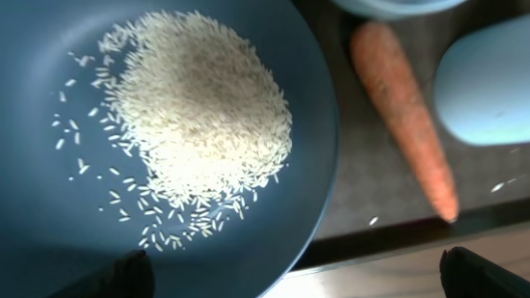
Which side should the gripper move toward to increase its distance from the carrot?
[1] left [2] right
[1]
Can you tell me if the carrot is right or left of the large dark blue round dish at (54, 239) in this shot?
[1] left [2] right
[2]
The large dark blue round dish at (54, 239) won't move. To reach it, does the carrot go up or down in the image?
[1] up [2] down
[2]
